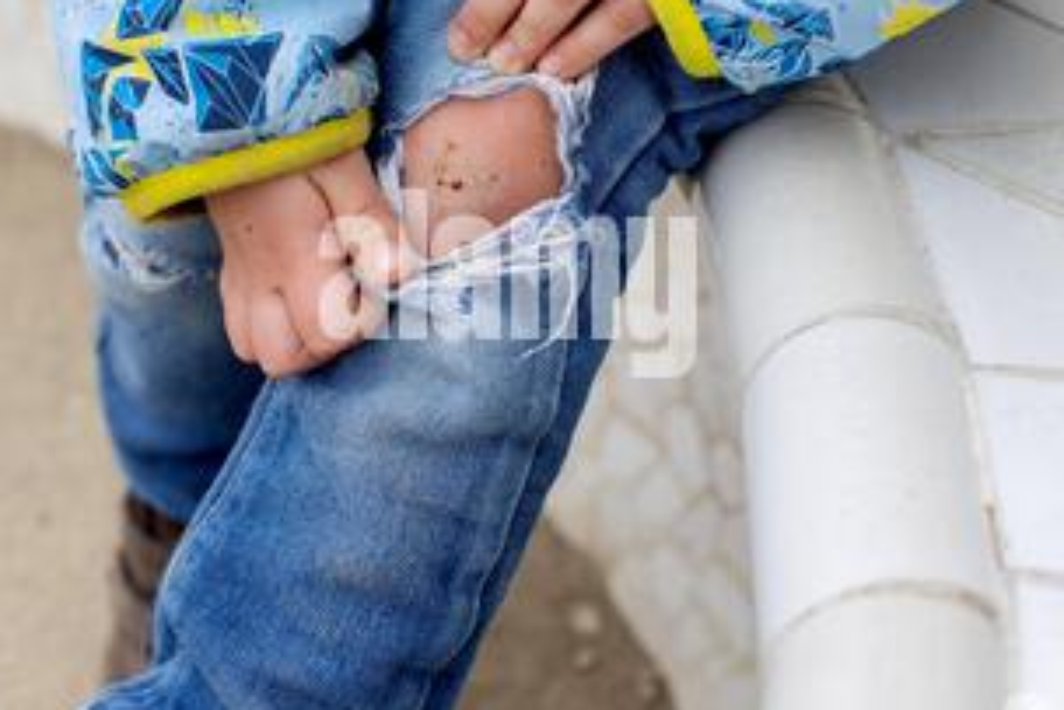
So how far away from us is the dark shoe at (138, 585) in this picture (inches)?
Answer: Roughly 63.7 inches
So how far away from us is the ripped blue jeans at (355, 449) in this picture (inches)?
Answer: Roughly 44.4 inches
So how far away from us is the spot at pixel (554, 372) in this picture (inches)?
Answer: Roughly 45.1 inches
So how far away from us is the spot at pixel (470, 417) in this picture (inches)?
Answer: Roughly 44.3 inches
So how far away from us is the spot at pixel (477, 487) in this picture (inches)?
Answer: Roughly 44.8 inches
